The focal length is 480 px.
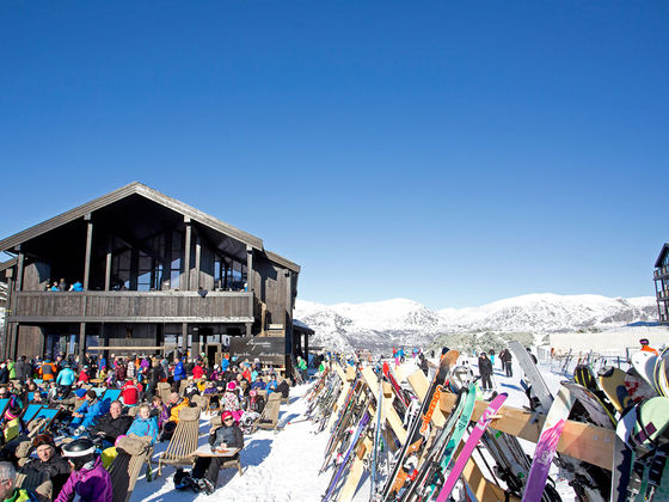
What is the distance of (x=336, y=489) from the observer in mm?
6816

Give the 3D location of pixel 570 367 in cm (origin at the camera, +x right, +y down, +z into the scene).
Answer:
(1202, 594, 2436)

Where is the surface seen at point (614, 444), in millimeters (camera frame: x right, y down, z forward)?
(1119, 771, 1909)

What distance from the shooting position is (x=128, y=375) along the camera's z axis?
16.4 m

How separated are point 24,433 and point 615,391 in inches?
373

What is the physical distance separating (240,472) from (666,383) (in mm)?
7119

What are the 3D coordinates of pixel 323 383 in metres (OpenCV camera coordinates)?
(-0.37, 4.31, 15.66)

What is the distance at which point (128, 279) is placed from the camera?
2376 cm

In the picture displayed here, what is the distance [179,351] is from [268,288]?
5.38 m

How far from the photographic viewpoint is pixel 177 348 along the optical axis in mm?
20738

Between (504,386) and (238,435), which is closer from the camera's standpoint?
(238,435)

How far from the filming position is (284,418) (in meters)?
13.7

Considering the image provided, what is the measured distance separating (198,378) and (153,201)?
874cm

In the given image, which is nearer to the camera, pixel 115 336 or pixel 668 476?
pixel 668 476

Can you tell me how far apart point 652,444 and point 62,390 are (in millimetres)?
15555

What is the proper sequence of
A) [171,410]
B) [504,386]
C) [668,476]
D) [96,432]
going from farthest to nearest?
[504,386] → [171,410] → [96,432] → [668,476]

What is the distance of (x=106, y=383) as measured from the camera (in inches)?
616

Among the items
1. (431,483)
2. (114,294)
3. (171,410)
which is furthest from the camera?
(114,294)

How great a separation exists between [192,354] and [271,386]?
25.8ft

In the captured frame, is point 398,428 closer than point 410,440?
No

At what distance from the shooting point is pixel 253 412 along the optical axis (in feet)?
38.3

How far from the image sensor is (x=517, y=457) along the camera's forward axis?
314cm

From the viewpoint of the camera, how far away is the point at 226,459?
25.2 feet
